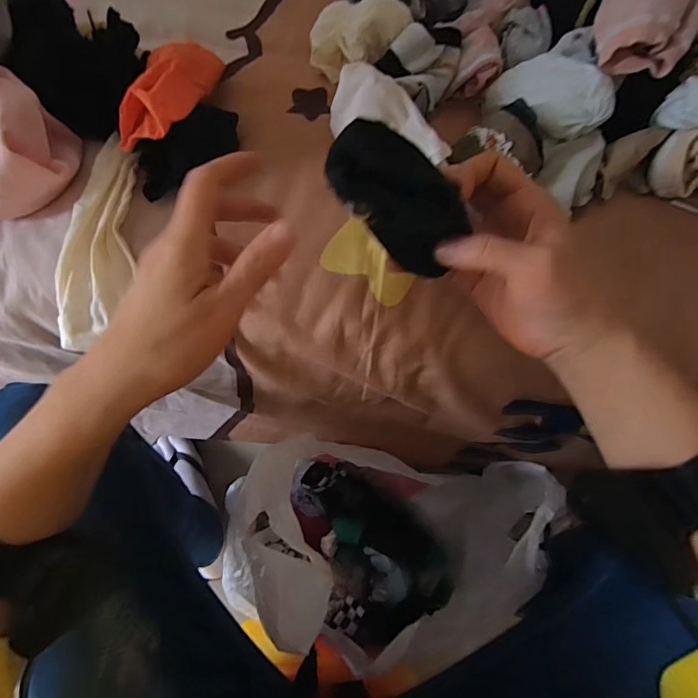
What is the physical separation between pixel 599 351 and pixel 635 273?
0.14m

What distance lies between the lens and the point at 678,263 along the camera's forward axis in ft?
1.23

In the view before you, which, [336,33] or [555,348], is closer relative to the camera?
[555,348]

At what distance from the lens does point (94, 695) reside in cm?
31.2

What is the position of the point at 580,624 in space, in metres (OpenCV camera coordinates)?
(0.167, 0.203, 0.365)

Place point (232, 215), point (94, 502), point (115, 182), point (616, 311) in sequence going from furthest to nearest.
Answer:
point (616, 311)
point (115, 182)
point (94, 502)
point (232, 215)

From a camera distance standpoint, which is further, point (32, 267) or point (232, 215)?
point (32, 267)

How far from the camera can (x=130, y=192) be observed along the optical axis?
0.35m

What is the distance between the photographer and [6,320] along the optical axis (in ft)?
1.12

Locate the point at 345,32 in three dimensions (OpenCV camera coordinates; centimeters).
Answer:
(-0.6, -27.2, 39.4)

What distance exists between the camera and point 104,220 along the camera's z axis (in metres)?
0.34

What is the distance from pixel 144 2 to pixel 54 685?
1.996 ft

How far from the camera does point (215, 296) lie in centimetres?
22.4

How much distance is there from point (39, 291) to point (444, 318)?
31.3 centimetres

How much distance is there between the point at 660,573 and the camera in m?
0.30

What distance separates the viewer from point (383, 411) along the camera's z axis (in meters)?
0.46

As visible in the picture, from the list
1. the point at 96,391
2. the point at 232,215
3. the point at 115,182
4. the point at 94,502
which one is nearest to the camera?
the point at 96,391

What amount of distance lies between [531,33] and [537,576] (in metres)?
0.47

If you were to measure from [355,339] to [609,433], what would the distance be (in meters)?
0.18

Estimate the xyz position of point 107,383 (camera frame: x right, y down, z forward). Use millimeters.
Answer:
(-115, 16, 207)

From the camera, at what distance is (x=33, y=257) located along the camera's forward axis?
1.086 feet

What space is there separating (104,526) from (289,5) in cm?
51.7
